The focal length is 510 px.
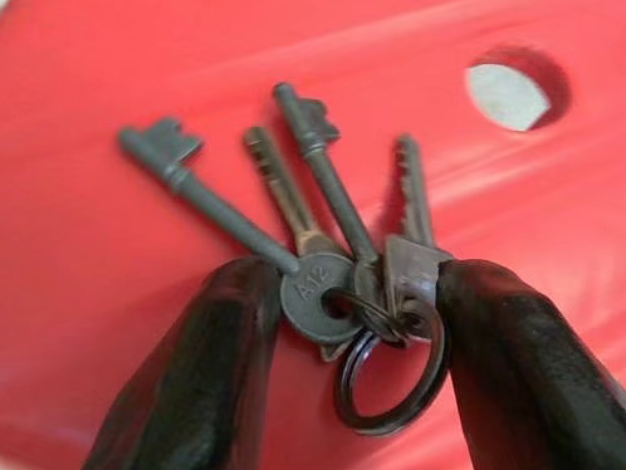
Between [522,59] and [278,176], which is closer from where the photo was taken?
[278,176]

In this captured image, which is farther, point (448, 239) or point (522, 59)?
point (522, 59)

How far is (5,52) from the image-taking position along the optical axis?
116mm

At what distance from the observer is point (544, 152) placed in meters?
0.130

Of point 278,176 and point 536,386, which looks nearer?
point 536,386

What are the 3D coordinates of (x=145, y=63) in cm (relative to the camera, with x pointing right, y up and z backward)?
(-3.9, 4.0, -12.1)

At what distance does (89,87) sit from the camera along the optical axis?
117 millimetres

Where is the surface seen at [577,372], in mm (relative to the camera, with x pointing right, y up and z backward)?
(32, -17, -59)

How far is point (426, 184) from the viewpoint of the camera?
0.121 metres

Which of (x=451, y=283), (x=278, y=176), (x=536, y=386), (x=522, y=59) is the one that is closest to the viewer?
(x=536, y=386)

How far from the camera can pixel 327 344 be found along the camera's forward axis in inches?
4.11

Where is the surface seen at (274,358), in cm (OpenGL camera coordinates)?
(-0.8, -2.5, -10.2)

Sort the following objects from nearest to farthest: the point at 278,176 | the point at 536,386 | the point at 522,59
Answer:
the point at 536,386, the point at 278,176, the point at 522,59

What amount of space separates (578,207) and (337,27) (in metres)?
0.077

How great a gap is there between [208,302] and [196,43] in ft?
0.246

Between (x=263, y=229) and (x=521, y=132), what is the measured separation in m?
0.073

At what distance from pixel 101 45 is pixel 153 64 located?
0.013 meters

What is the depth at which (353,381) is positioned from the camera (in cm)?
10.0

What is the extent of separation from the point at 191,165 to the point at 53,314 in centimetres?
4.2

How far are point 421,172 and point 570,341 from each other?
0.061 metres

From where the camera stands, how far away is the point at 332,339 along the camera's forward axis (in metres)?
0.105

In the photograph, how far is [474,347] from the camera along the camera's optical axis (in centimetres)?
7.7

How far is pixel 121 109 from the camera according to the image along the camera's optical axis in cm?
11.7
